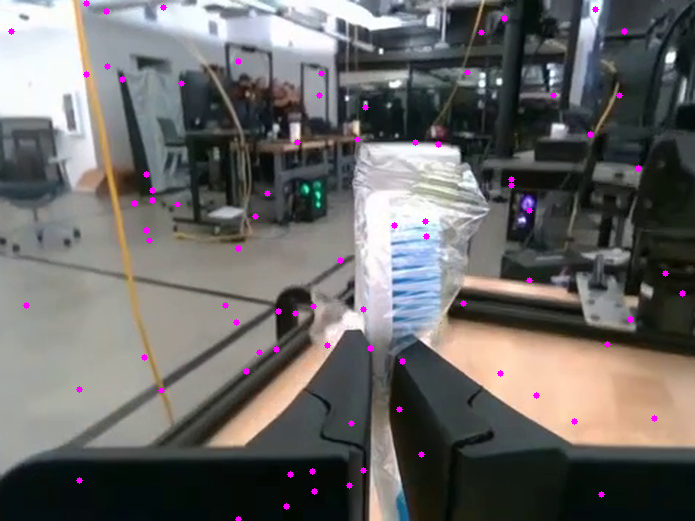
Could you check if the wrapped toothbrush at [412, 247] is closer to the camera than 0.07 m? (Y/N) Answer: N
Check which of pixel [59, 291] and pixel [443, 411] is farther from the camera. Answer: pixel [59, 291]
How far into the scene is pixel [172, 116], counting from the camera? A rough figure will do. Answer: Looks like 5.6 m.
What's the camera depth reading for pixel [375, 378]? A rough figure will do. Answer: Roughly 0.1 m from the viewpoint.
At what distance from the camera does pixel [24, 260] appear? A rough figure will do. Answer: Close to 3.6 m.
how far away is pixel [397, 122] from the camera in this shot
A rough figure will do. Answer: 5.5 m, roughly.
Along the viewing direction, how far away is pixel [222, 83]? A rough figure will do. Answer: Roughly 4.7 m.
